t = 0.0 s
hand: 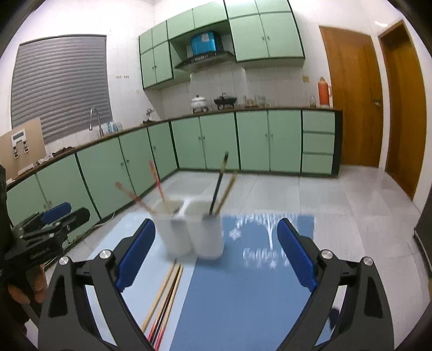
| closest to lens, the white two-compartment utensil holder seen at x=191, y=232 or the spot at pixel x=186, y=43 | the white two-compartment utensil holder seen at x=191, y=232 |
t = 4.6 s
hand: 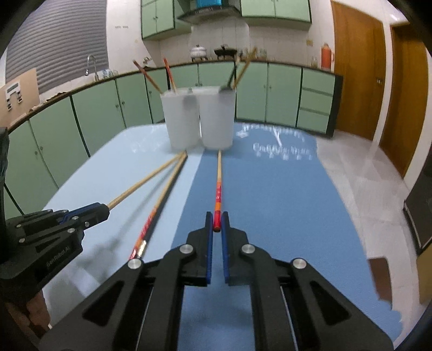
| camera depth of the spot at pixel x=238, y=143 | 0.37m |
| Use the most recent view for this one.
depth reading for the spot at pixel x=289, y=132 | 0.42m |
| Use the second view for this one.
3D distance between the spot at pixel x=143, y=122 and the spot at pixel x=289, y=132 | 1.78m |
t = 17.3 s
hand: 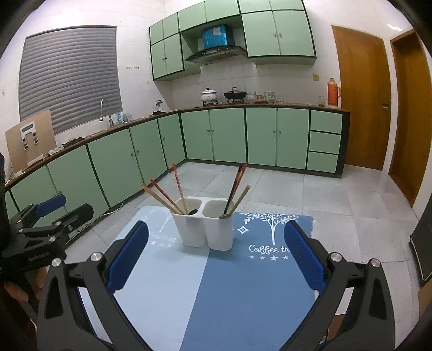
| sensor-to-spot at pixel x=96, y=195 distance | 1.27m |
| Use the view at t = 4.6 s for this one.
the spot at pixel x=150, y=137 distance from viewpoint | 0.42m |
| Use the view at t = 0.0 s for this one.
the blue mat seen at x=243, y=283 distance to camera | 0.27m |
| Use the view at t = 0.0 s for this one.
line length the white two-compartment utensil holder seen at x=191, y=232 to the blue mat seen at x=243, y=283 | 0.15m |
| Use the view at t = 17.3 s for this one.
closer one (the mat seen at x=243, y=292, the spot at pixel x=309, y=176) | the mat seen at x=243, y=292 |
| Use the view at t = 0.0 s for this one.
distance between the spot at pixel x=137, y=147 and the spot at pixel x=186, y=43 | 1.81m |
